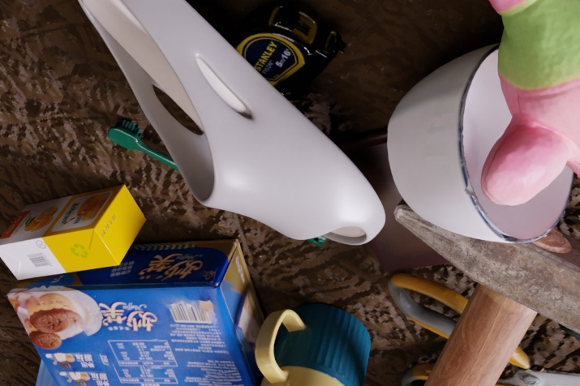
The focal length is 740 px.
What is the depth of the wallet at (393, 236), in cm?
53.2
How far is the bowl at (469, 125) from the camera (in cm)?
44.1
